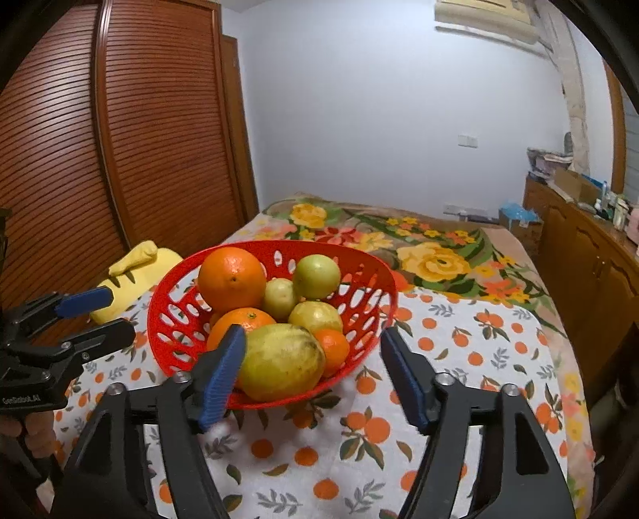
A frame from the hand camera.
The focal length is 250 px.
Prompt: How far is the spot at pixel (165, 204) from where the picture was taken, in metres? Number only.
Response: 0.873

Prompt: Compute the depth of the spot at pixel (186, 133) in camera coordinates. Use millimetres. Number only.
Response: 890

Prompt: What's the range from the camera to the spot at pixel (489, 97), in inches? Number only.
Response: 47.2

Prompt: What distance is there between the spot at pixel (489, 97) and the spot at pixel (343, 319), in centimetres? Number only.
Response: 212.4

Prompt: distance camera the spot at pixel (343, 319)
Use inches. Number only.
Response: 10.6

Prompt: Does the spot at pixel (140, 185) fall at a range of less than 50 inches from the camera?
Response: Yep

